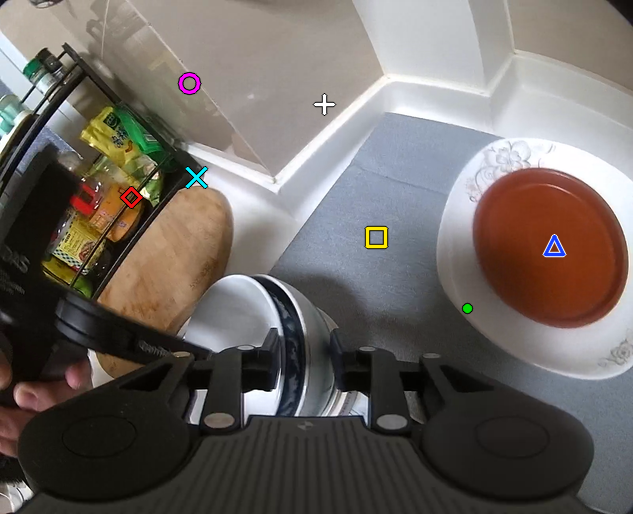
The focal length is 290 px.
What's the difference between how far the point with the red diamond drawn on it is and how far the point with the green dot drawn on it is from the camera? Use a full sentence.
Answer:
Seen from the camera, the point with the red diamond drawn on it lies further off than the point with the green dot drawn on it by about 11.0 inches.
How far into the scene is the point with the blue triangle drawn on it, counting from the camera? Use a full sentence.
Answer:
The point with the blue triangle drawn on it sits 7.2 inches from the camera.
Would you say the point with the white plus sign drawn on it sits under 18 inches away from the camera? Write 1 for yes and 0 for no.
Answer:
1
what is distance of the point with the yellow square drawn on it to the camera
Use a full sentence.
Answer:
The estimated depth of the point with the yellow square drawn on it from the camera is 11.1 inches.
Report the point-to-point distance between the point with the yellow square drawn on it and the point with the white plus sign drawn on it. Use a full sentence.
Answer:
Going straight from the point with the yellow square drawn on it to the point with the white plus sign drawn on it covers 6.7 inches.
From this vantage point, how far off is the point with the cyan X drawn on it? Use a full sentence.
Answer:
The depth of the point with the cyan X drawn on it is 20.5 inches.
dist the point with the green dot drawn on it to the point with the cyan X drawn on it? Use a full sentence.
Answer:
Straight-line distance, the point with the green dot drawn on it to the point with the cyan X drawn on it: 20.0 inches.
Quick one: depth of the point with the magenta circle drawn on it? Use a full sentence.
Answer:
The z-distance from the camera to the point with the magenta circle drawn on it is 8.9 inches.
